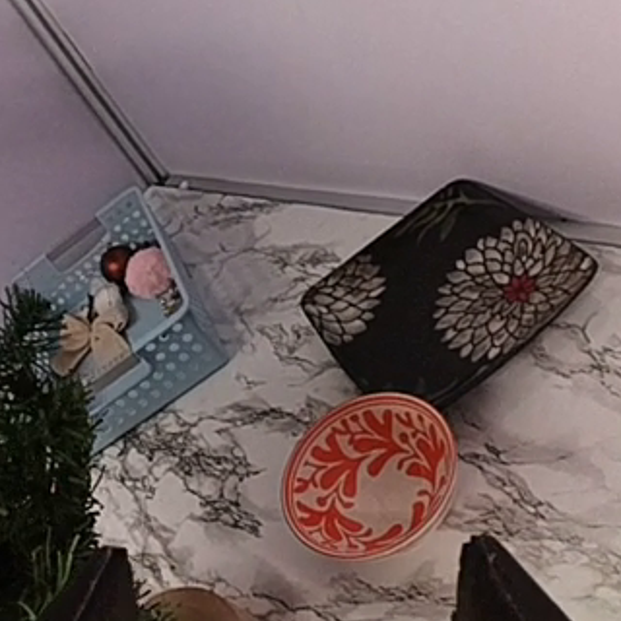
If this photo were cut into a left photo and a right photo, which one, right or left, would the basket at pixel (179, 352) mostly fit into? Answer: left
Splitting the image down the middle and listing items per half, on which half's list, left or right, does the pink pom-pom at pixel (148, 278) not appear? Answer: right
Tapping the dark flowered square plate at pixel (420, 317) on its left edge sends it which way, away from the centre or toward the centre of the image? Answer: away from the centre
